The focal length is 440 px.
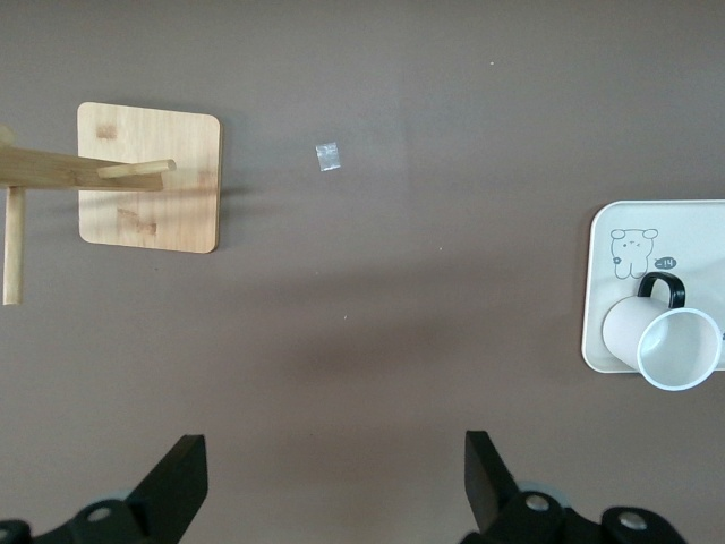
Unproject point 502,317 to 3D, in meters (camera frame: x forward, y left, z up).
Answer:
(0.556, -0.173, -0.052)

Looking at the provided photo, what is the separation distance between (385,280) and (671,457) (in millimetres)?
466

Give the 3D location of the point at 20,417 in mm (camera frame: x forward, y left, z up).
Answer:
(566, 449, -183)

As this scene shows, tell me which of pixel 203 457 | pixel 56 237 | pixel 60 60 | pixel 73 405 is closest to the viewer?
pixel 203 457

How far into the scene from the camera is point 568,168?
1.722ft

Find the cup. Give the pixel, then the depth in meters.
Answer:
(667,340), 0.548 meters

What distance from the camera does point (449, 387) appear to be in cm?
57.1

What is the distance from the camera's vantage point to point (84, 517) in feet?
0.333

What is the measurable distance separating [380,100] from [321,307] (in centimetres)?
25.7

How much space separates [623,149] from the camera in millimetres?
522

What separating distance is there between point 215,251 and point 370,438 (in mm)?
314

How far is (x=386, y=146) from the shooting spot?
516mm

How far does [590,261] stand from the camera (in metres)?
0.542

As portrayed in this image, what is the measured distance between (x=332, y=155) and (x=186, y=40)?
20.7 centimetres

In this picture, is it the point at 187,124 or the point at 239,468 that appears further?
the point at 239,468

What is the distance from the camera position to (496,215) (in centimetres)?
53.3

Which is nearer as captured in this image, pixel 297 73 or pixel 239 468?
pixel 297 73

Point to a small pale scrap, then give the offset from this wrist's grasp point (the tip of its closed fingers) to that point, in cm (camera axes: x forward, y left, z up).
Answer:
[329,155], offset (35.2, 3.3, 20.5)

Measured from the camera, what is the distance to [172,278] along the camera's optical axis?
53.8cm
